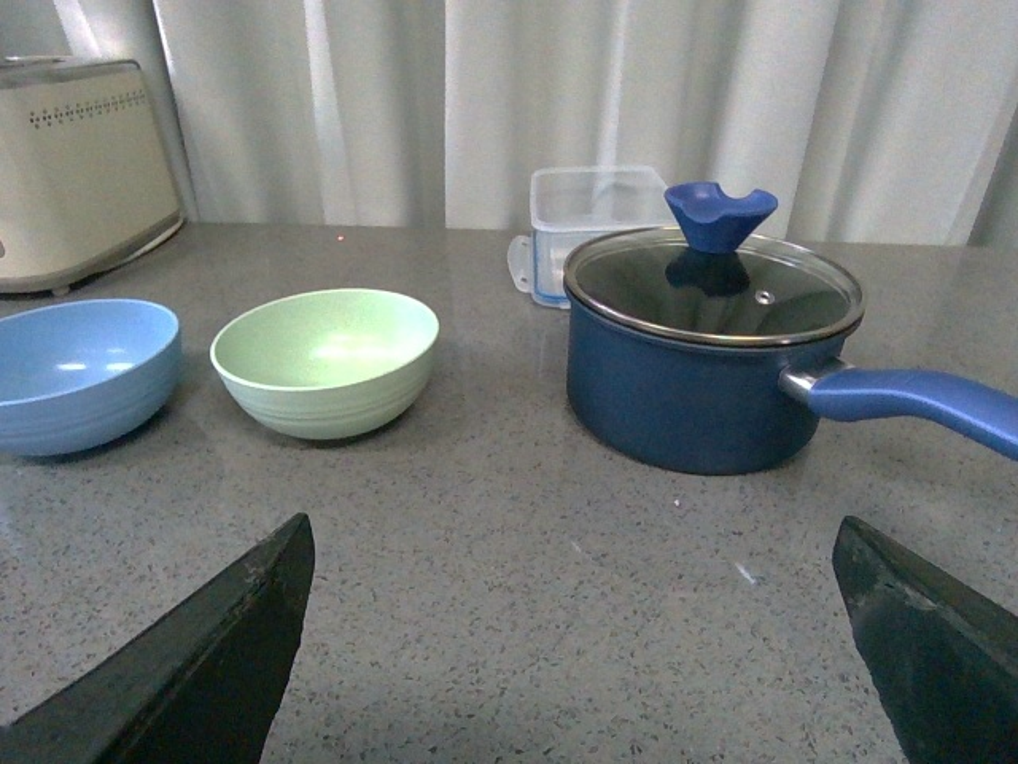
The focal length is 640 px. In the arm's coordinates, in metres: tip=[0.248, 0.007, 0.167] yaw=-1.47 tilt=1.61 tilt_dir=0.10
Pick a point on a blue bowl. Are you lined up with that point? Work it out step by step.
Blue bowl: at (89, 366)
Spot straight below the gripper: below the image
Gap right in the image ≈ -0.296 m
Gap up in the image ≈ 0.305 m
Image right, in the arm's axes = (cos(yaw), sin(yaw)) = (cos(-1.47), sin(-1.47)) = (0.101, -0.995)
Image up, in the arm's axes = (-sin(yaw), cos(yaw)) = (0.995, 0.101)
Move = gap right × image right + gap up × image up = -0.296 × (0.101, -0.995) + 0.305 × (0.995, 0.101) = (0.274, 0.325) m
Target = tip + move = (0.248, 0.007) + (0.274, 0.325) = (0.522, 0.332) m
Distance to move = √(0.274² + 0.325²) = 0.425 m
Lined up (within 0.02 m)? 0.425 ≥ 0.02, so no
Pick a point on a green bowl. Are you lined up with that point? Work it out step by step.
Green bowl: at (326, 365)
Spot straight below the gripper: below the image
Gap right in the image ≈ -0.135 m
Gap up in the image ≈ 0.307 m
Image right, in the arm's axes = (cos(yaw), sin(yaw)) = (cos(-1.47), sin(-1.47)) = (0.101, -0.995)
Image up, in the arm's axes = (-sin(yaw), cos(yaw)) = (0.995, 0.101)
Move = gap right × image right + gap up × image up = -0.135 × (0.101, -0.995) + 0.307 × (0.995, 0.101) = (0.292, 0.165) m
Target = tip + move = (0.248, 0.007) + (0.292, 0.165) = (0.540, 0.172) m
Distance to move = √(0.292² + 0.165²) = 0.335 m
Lined up (within 0.02 m)? 0.335 ≥ 0.02, so no
